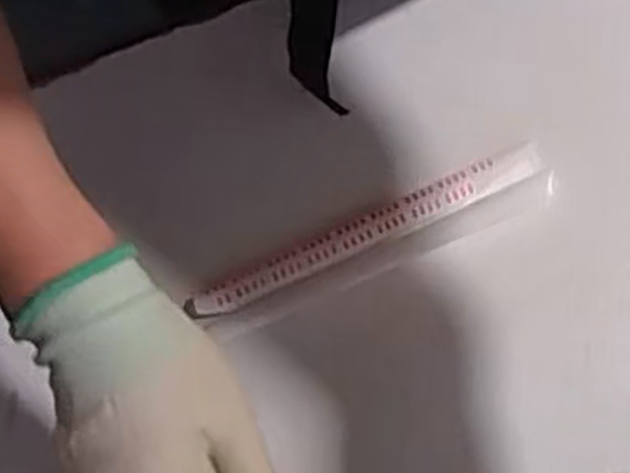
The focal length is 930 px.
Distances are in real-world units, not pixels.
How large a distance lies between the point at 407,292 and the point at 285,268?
72 millimetres

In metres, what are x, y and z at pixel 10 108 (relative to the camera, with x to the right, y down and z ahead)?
(-0.121, -0.052, 0.380)

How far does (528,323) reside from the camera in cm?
53.2

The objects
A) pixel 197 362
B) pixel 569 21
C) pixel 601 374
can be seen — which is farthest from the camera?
pixel 569 21

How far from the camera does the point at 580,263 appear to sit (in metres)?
0.534

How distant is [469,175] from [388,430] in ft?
0.505

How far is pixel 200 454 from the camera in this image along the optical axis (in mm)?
363

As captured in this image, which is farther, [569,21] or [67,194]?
[569,21]

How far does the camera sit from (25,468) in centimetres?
54.6

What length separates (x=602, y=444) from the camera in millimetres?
516

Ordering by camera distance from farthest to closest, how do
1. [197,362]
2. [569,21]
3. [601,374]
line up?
[569,21]
[601,374]
[197,362]

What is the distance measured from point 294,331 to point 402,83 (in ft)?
0.539

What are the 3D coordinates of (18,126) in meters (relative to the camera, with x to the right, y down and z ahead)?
(-0.117, -0.044, 0.378)

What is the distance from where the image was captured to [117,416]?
0.355 meters

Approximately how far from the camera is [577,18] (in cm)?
57.7

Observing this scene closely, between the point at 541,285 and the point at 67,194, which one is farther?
the point at 541,285

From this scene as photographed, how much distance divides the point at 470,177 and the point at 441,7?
115 millimetres

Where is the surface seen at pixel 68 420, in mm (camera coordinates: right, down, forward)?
(-94, 70, 373)

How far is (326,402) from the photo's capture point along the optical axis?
52.2 cm

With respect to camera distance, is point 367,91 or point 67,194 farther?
point 367,91

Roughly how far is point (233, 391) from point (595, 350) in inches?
9.48

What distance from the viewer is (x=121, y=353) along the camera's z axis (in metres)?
0.364

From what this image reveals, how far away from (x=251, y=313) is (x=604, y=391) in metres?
0.205
